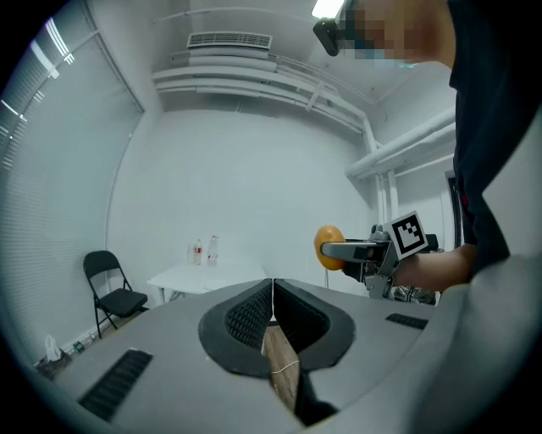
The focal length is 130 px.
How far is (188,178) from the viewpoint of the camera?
48.56 inches

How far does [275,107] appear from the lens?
159.1 centimetres

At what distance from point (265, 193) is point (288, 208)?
0.31 metres

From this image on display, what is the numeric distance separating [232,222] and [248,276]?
0.58 metres

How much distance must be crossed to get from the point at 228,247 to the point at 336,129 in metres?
2.48

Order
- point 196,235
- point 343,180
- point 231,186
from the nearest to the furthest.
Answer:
1. point 196,235
2. point 231,186
3. point 343,180

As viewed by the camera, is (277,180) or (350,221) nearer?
(277,180)

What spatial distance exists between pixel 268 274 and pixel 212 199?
3.315 feet

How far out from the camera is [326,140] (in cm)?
172.3

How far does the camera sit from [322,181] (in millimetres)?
1606

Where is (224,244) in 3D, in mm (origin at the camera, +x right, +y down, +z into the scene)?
(-485, 290, 1257)

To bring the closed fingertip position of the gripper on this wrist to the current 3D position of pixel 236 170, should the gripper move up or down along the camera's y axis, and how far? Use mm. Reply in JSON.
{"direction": "up", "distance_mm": 567}

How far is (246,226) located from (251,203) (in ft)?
0.86

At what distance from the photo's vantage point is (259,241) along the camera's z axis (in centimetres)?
134.2

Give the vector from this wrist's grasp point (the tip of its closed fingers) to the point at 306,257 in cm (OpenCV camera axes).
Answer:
(40.8, 43.2, 134.0)

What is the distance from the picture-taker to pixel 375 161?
126.3 centimetres

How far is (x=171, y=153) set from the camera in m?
1.21

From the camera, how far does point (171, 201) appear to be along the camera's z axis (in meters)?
1.17

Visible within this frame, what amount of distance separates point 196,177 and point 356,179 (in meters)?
2.23

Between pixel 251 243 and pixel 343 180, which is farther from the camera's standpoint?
pixel 343 180

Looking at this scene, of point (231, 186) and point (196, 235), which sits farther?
point (231, 186)

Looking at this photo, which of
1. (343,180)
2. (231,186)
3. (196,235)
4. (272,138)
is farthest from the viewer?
(343,180)

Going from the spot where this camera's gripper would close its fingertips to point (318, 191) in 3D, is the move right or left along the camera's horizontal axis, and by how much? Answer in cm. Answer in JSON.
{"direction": "right", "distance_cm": 58.4}

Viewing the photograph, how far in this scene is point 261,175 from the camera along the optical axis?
1421 millimetres

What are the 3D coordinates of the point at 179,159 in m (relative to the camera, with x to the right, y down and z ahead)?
(-1.068, -0.660, 1.227)

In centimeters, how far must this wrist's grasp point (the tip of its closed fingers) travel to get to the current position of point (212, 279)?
94.3

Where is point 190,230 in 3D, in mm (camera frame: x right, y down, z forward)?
(-842, 150, 1183)
